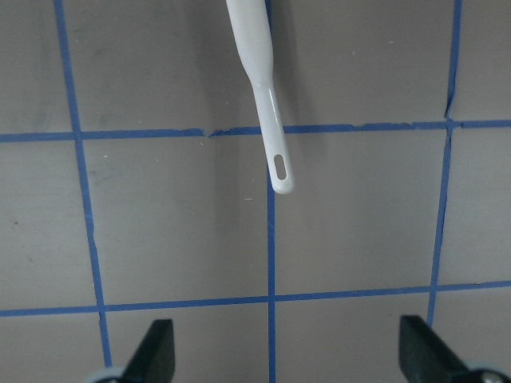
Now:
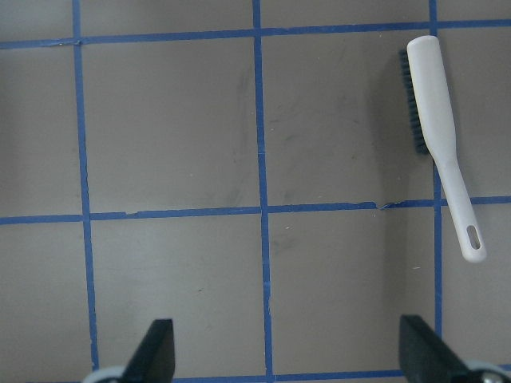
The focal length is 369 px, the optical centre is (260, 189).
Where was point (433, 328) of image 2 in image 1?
[267, 259]
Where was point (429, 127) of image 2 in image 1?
[244, 42]
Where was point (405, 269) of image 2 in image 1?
[236, 200]
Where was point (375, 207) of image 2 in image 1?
[202, 134]
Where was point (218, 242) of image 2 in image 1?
[29, 171]
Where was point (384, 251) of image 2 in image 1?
[214, 181]
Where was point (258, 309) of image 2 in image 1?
[82, 241]
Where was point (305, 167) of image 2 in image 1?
[120, 87]
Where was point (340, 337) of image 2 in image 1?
[171, 267]
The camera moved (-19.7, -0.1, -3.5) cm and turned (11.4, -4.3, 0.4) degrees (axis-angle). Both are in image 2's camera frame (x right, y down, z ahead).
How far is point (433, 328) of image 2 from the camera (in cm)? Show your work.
Same point in image 1: (267, 259)
Lens distortion: small
Without the rotation = (267, 259) rotated by (-11.4, 4.3, -0.4) degrees = (297, 340)
Disparity in x = 297 - 433 = -136 px
Pixels from centre = 297 - 260 = 37 px
Depth = (focal length * move right - pixels from centre * move ahead) / disparity = (369 * (-19.7) - 37 * (-3.5)) / (-136) = (-7269.3 - (-129.5)) / (-136) = -7139.8 / (-136) = 52.5 cm
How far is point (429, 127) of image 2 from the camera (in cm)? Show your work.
Same point in image 1: (244, 42)
Lens distortion: small
Without the rotation = (244, 42) rotated by (-11.4, 4.3, -0.4) degrees = (271, 122)
Disparity in x = 271 - 429 = -158 px
Pixels from centre = 271 - 260 = 11 px
Depth = (focal length * move right - pixels from centre * move ahead) / disparity = (369 * (-19.7) - 11 * (-3.5)) / (-158) = (-7269.3 - (-38.5)) / (-158) = -7230.8 / (-158) = 45.8 cm
